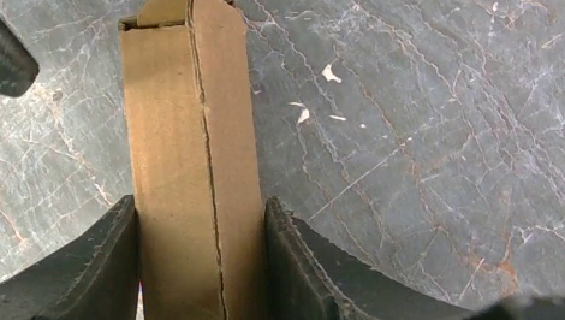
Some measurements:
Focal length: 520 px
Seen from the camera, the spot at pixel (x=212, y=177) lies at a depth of 122 millimeters.
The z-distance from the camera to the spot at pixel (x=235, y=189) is 128 millimeters.
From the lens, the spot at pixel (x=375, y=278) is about 90 millimeters away.
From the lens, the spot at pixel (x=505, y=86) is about 282 millimeters away.
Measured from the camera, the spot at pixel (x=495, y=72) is 281 millimeters away.
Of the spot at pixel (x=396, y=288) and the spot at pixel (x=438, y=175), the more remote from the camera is the spot at pixel (x=438, y=175).
